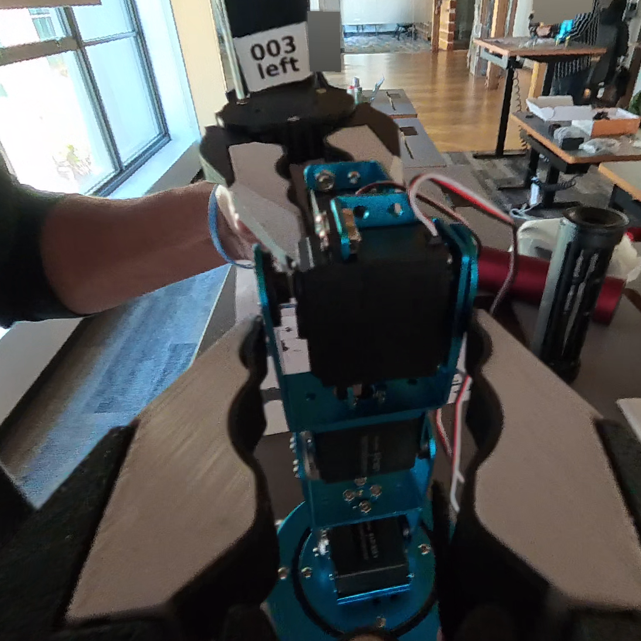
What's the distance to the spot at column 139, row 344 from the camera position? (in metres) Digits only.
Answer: 2.580
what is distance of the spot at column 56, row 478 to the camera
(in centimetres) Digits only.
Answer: 184.8
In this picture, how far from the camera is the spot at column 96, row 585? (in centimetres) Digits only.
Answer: 6.4
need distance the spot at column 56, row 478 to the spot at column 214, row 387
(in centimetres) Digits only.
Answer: 207.2
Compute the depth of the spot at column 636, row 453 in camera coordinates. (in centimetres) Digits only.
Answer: 7.5
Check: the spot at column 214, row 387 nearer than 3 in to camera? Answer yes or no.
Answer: No.
